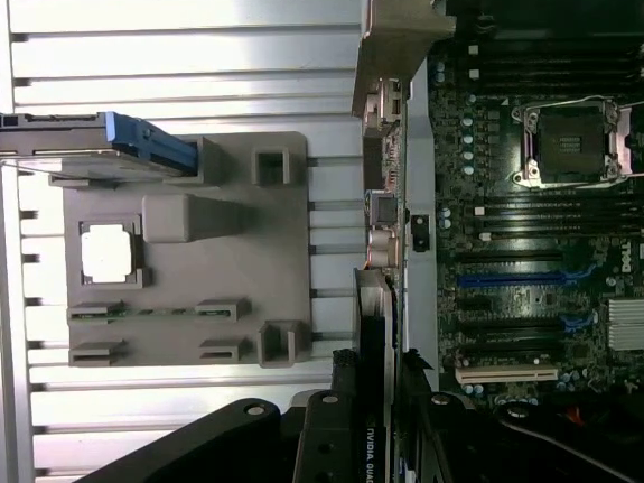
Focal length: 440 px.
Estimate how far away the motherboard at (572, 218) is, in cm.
38.1
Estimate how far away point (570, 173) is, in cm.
38.2
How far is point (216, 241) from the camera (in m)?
0.40
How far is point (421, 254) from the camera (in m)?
0.23
